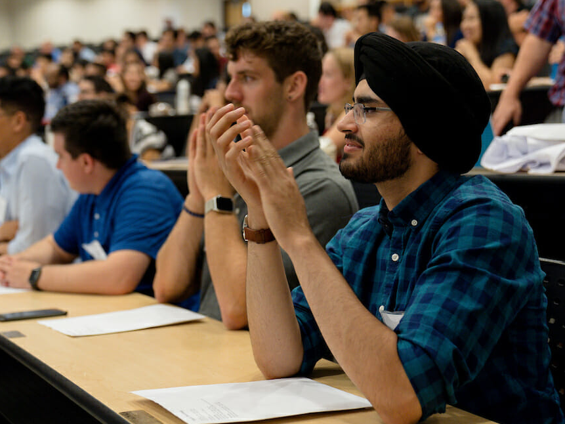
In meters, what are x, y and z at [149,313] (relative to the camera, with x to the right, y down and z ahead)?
(-0.34, 0.26, 1.77)

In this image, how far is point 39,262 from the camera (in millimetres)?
2446

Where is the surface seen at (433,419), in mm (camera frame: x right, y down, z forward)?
(226, 311, 1020)

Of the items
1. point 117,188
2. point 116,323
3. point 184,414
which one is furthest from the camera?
point 117,188

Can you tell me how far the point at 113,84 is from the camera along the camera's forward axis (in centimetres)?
748

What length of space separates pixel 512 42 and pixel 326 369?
13.3 ft

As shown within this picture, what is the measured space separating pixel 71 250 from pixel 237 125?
143 centimetres

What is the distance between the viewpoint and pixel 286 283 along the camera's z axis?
4.02 ft

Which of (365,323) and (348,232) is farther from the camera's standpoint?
(348,232)

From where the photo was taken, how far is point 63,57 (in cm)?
1260

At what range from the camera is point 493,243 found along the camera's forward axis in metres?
1.00

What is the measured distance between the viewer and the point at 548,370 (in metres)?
1.10

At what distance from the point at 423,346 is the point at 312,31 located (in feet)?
4.68

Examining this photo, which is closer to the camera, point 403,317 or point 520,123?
point 403,317

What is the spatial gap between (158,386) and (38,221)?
67.2 inches

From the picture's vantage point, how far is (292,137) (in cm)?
189

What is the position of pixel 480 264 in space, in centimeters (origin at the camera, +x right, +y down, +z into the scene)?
(29, 8, 99)

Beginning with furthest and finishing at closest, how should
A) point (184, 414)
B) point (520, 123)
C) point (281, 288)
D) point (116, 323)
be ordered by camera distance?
point (520, 123) > point (116, 323) > point (281, 288) > point (184, 414)

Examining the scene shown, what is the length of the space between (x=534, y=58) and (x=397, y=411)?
8.59 ft

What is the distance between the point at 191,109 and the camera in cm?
636

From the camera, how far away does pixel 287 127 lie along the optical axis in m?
1.88

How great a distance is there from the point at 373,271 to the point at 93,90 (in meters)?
4.07

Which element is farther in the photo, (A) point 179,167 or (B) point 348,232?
(A) point 179,167
